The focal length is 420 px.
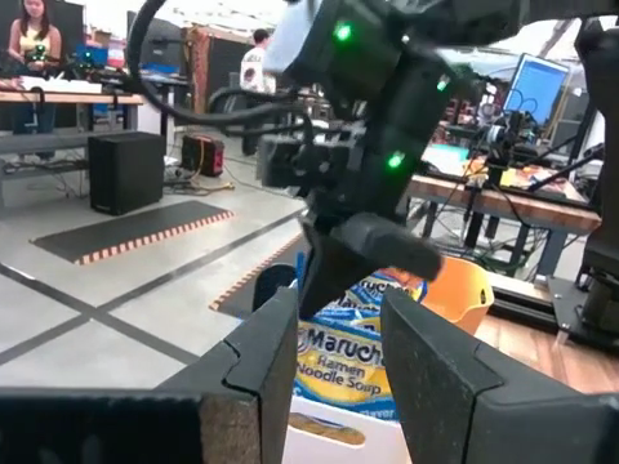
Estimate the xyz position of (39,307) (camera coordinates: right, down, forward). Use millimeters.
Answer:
(-1267, 354, 1926)

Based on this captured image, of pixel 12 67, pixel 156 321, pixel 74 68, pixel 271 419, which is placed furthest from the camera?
pixel 74 68

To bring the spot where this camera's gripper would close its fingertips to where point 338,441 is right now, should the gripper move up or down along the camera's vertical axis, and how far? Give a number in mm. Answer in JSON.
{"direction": "down", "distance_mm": 121}

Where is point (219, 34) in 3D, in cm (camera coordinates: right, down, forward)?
(-108.2, -238.4, 501.8)

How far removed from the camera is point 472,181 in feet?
5.191

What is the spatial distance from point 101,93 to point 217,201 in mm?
1266

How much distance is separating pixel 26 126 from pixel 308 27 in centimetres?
342.7

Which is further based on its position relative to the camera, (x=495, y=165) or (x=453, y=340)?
(x=495, y=165)

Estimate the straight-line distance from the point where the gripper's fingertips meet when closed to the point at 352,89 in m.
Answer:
0.191

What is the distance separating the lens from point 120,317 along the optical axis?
193.8 cm

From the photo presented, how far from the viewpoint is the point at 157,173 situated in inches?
134.09

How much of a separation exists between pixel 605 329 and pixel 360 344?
45.5cm

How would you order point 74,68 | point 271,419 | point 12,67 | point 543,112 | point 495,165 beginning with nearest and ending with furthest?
point 271,419 → point 495,165 → point 543,112 → point 12,67 → point 74,68

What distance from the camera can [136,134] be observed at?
3.271 meters

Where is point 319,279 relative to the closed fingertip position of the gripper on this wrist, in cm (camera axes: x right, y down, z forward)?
(-0.2, 1.5, 19.9)

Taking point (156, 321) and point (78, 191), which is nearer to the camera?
point (156, 321)

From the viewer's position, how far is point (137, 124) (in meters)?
3.877

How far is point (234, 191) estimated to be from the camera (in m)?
4.223

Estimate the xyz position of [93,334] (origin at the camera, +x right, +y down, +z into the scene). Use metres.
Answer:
(-0.942, 0.447, 1.796)

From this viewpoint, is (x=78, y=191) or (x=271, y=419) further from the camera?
(x=78, y=191)

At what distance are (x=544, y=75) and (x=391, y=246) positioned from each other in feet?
9.597

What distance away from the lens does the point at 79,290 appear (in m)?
2.114

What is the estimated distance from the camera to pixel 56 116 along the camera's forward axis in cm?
313.9

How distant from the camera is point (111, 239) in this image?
2.738m

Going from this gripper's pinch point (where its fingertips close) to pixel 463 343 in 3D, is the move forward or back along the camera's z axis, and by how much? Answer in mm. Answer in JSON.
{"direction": "back", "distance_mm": 36}

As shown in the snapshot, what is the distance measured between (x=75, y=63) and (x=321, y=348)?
153.41 inches

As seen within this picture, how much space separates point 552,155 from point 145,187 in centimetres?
288.8
